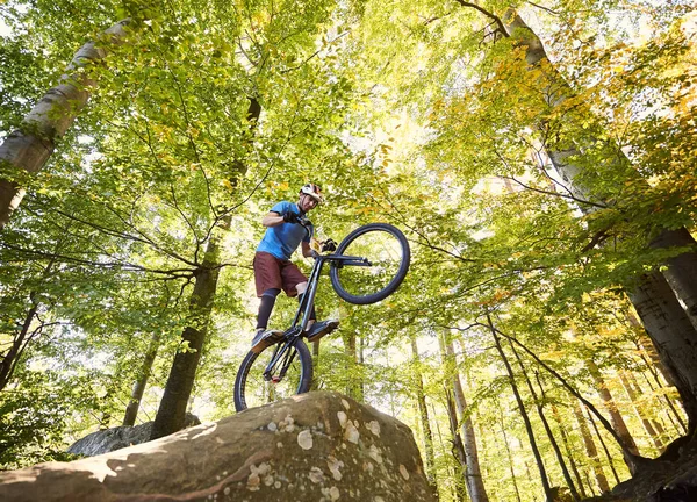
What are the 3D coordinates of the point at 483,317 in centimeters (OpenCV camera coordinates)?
(412, 203, 1050)

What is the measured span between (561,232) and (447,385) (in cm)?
803

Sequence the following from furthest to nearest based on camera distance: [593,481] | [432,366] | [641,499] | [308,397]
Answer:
[593,481], [432,366], [641,499], [308,397]

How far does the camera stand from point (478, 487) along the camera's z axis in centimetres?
991

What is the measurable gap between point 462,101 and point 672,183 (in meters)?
3.29

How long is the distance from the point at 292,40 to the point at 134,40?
3663 mm

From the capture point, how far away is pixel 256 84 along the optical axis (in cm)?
582

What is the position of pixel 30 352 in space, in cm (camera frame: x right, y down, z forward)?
(-727, 233, 789)

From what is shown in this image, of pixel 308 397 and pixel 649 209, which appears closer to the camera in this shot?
pixel 308 397

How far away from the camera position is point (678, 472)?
4961mm

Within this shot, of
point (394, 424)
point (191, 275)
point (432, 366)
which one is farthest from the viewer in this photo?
point (432, 366)

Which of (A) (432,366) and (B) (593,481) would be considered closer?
(A) (432,366)

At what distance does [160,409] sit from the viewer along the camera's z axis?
22.8 ft

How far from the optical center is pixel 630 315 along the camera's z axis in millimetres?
10359

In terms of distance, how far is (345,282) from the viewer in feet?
20.1

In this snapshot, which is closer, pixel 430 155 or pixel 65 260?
pixel 65 260

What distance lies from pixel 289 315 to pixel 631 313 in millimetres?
11277

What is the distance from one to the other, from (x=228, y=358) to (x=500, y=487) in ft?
48.8

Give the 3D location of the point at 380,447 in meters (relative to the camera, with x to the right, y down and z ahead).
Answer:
(0.28, 1.73, 3.03)

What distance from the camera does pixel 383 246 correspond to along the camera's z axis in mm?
14438

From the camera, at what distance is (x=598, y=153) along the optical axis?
470 cm

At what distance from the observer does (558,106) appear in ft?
18.0

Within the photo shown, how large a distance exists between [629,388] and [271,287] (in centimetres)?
1889
